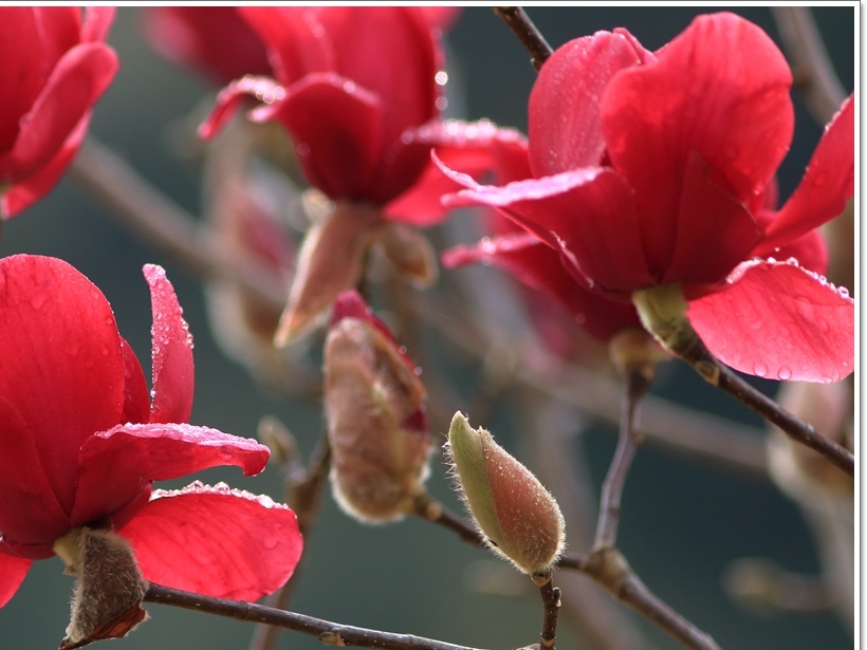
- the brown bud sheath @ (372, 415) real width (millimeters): 21
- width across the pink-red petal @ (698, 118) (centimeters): 3.5
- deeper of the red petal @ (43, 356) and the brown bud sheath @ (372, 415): brown bud sheath
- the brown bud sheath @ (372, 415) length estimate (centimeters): 5.2
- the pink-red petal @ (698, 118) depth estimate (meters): 0.391
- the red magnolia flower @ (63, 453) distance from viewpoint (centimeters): 38.7
